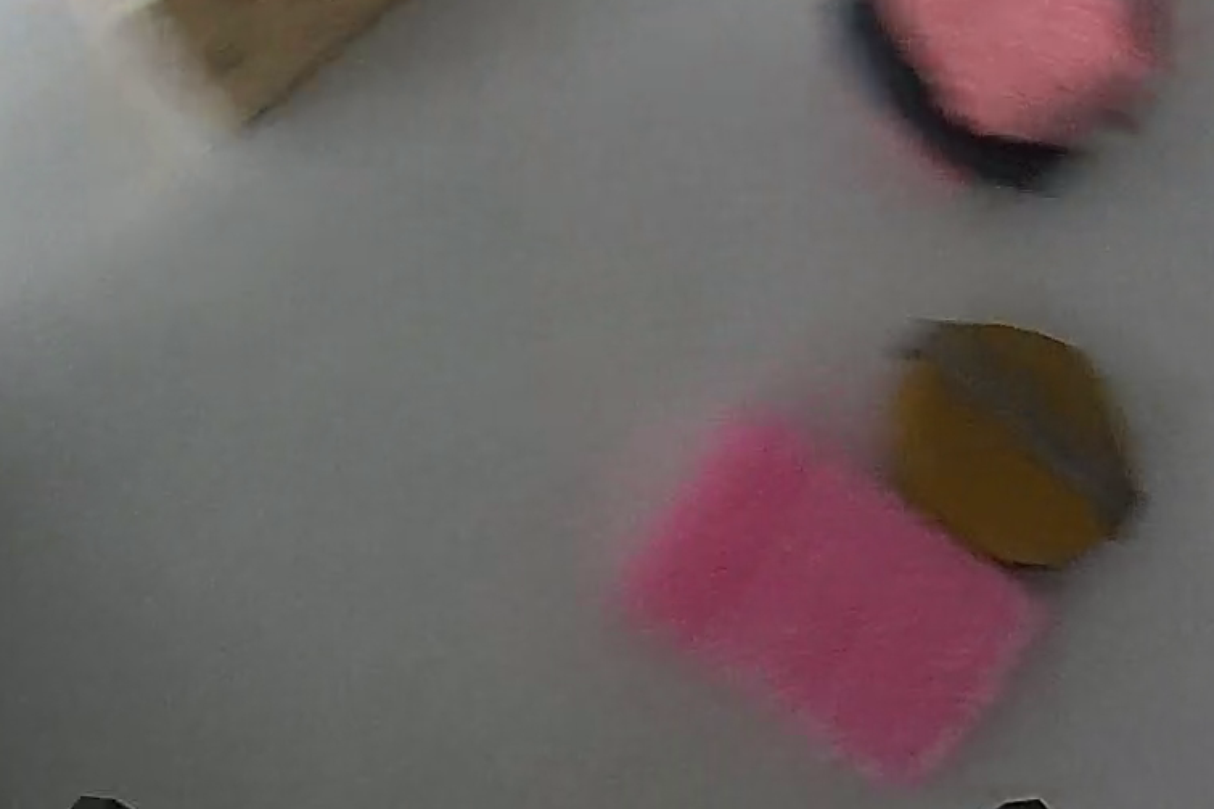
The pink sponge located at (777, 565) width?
The estimated width of the pink sponge located at (777, 565) is 43mm.
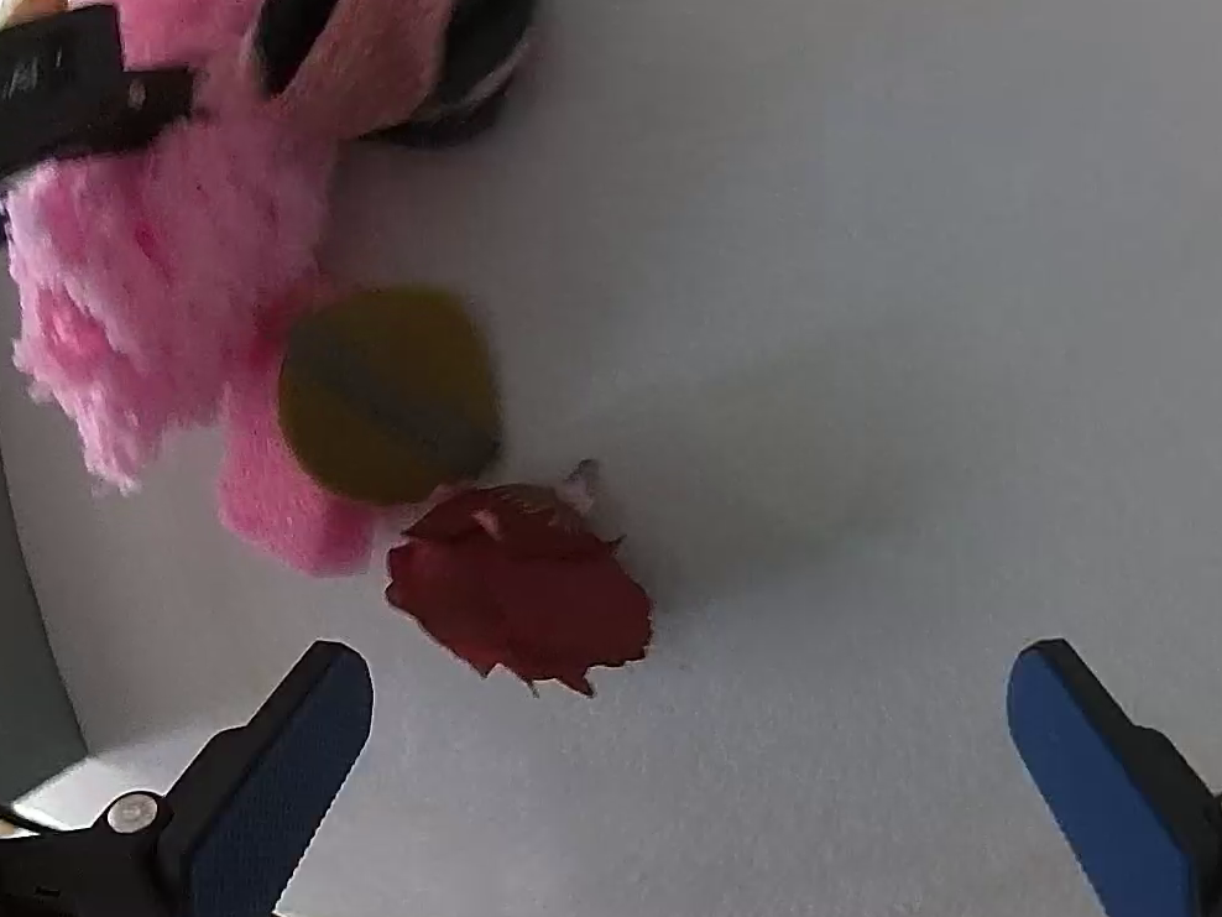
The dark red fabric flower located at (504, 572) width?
The estimated width of the dark red fabric flower located at (504, 572) is 51mm.
